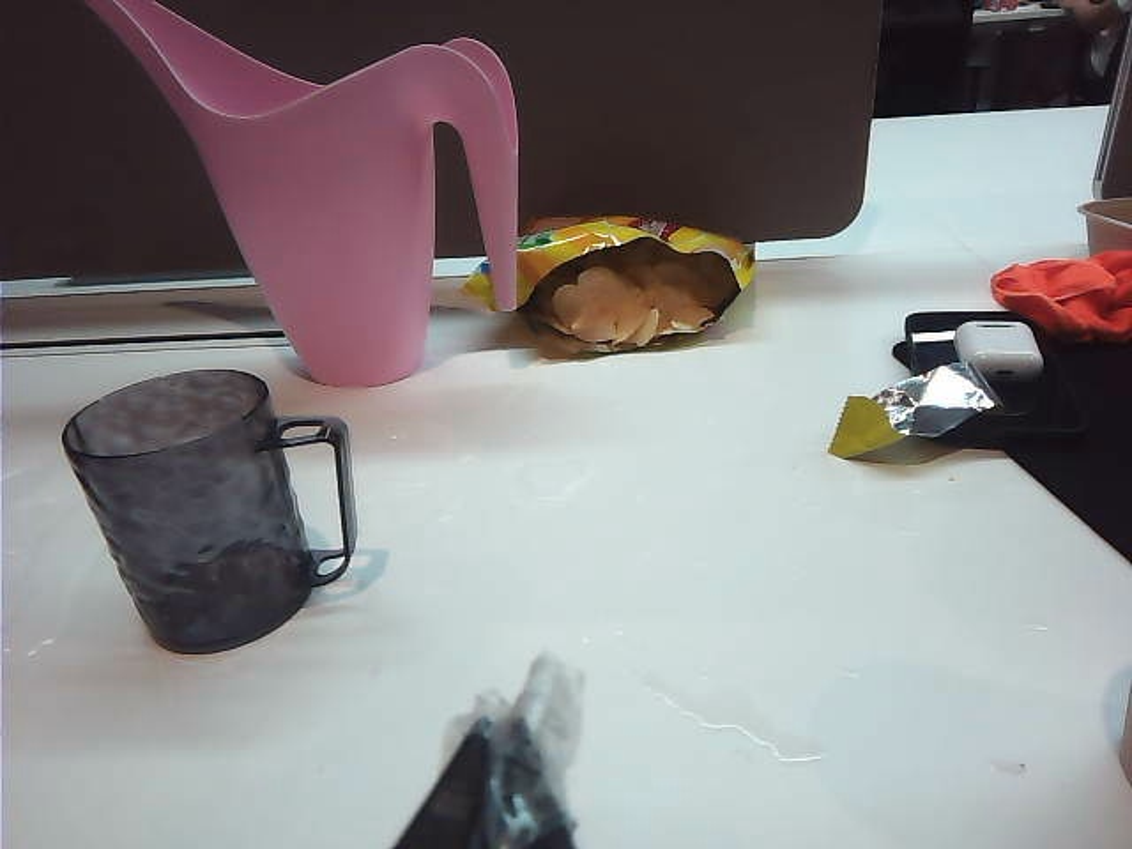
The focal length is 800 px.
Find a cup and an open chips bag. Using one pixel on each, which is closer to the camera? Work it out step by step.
Cup: at (186, 512), depth ≈ 30.7 cm
Open chips bag: at (618, 283), depth ≈ 61.3 cm
Compare the depths: 30.7 < 61.3
Closer to the camera: cup
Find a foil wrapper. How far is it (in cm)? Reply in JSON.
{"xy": [904, 414], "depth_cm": 42.7}
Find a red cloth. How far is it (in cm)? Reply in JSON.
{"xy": [1069, 290], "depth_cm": 54.1}
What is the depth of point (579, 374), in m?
0.563
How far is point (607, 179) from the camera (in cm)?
70.3
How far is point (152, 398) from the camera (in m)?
0.346
